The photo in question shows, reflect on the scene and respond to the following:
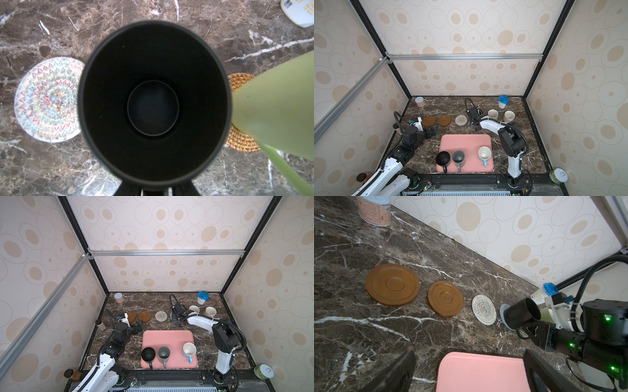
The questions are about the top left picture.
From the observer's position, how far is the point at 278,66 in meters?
0.100

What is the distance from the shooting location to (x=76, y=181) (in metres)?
0.141

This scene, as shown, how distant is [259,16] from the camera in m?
0.190

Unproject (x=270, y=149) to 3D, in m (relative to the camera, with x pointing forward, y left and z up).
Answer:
(0.123, -0.128, -0.055)

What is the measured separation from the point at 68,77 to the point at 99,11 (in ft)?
0.357

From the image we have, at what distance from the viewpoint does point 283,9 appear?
190 millimetres

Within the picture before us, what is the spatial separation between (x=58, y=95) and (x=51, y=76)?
2.8 cm

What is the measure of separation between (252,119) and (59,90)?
0.233 meters

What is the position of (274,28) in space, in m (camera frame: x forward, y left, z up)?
(0.188, -0.202, 0.110)

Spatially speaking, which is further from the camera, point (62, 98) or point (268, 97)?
point (62, 98)

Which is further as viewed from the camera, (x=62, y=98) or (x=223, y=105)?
(x=62, y=98)

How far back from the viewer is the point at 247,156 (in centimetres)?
15.7

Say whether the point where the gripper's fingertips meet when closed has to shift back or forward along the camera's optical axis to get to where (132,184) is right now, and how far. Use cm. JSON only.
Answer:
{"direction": "back", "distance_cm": 4.6}

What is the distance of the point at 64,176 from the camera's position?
141 millimetres

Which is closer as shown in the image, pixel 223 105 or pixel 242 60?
pixel 223 105

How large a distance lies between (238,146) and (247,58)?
0.422 ft

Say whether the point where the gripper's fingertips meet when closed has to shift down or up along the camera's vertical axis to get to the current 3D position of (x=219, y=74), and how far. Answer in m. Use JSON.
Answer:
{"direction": "up", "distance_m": 0.063}

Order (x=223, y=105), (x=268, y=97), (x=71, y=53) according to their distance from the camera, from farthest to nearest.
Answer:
1. (x=71, y=53)
2. (x=268, y=97)
3. (x=223, y=105)

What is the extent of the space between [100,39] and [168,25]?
0.146 meters

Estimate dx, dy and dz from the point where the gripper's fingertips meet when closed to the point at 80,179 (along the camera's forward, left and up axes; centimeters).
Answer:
(4.6, 9.8, -4.7)

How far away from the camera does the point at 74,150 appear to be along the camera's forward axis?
5.73 inches

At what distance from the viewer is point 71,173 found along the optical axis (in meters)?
0.142

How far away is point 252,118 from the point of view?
112mm

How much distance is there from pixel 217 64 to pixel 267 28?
0.719 ft

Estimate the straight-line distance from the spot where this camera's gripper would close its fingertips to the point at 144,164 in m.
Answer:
0.030

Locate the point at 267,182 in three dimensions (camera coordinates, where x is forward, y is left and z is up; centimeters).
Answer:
(15.3, -15.4, -11.1)

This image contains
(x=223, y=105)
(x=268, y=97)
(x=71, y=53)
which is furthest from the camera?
(x=71, y=53)
